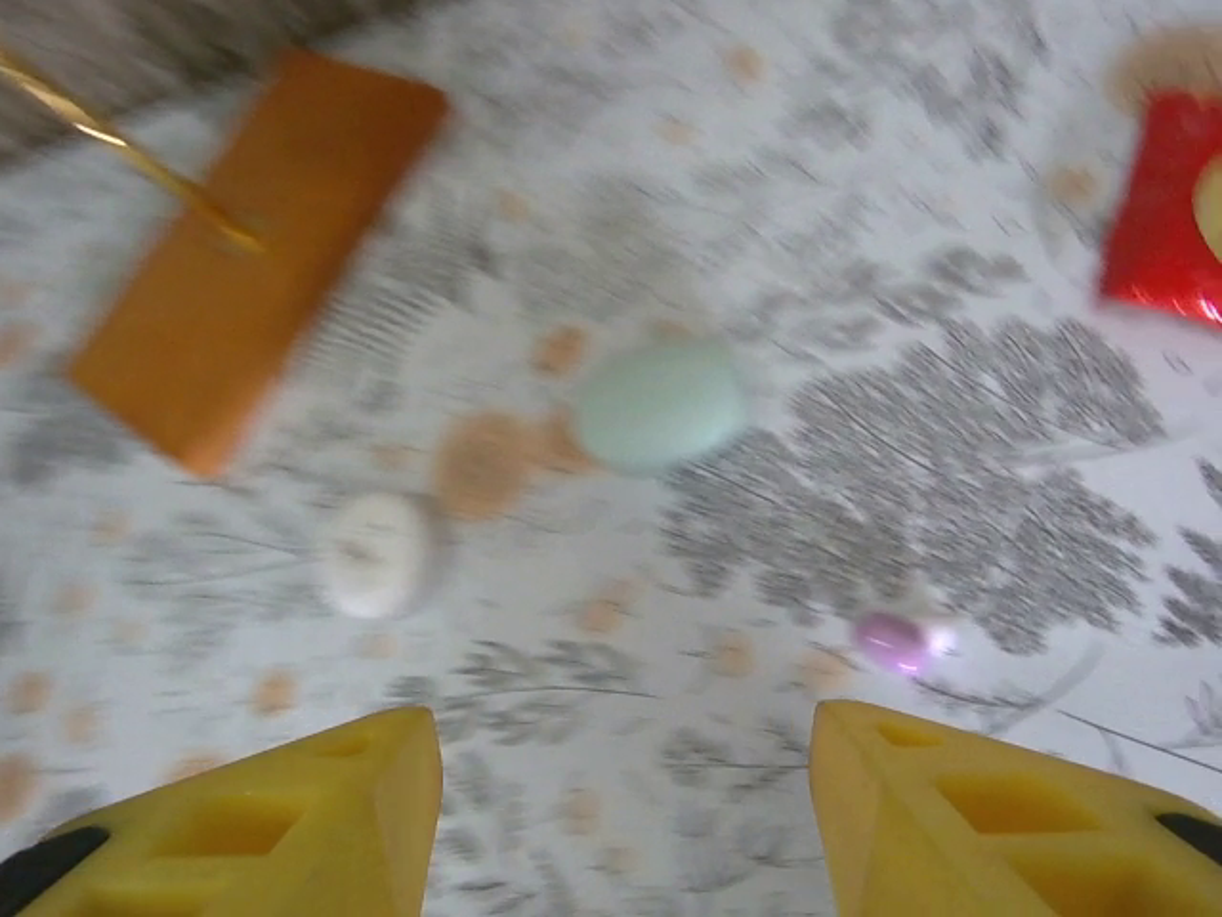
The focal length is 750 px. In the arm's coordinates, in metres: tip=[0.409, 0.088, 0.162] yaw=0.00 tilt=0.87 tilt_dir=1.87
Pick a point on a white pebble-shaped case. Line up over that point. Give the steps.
White pebble-shaped case: pixel (375, 554)
Going straight down, the gripper lands at: (787, 749)
Gap right in the image ≈ -0.138 m
Gap up in the image ≈ 0.069 m
Image right, in the arm's axes = (cos(yaw), sin(yaw)) = (cos(0.00), sin(0.00)) = (1.000, 0.000)
Image up, in the arm's axes = (-sin(yaw), cos(yaw)) = (0.000, 1.000)
Move = gap right · image right + gap up · image up = -0.138 · (1.000, 0.000) + 0.069 · (0.000, 1.000) = (-0.138, 0.069) m
Goal = tip + move = (0.409, 0.088) + (-0.138, 0.069) = (0.271, 0.157) m
Distance to move = √((-0.138)² + 0.069²) = 0.154 m
Lined up already (within 0.02 m)? 0.154 ≥ 0.02, so no
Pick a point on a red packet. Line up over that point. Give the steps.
Red packet: pixel (1165, 211)
Going straight down, the gripper lands at: (787, 749)
Gap right in the image ≈ 0.133 m
Gap up in the image ≈ 0.151 m
Image right, in the arm's axes = (cos(yaw), sin(yaw)) = (cos(0.00), sin(0.00)) = (1.000, 0.000)
Image up, in the arm's axes = (-sin(yaw), cos(yaw)) = (0.000, 1.000)
Move = gap right · image right + gap up · image up = 0.133 · (1.000, 0.000) + 0.151 · (0.000, 1.000) = (0.133, 0.151) m
Goal = tip + move = (0.409, 0.088) + (0.133, 0.151) = (0.542, 0.239) m
Distance to move = √(0.133² + 0.151²) = 0.201 m
Lined up already (within 0.02 m)? 0.201 ≥ 0.02, so no
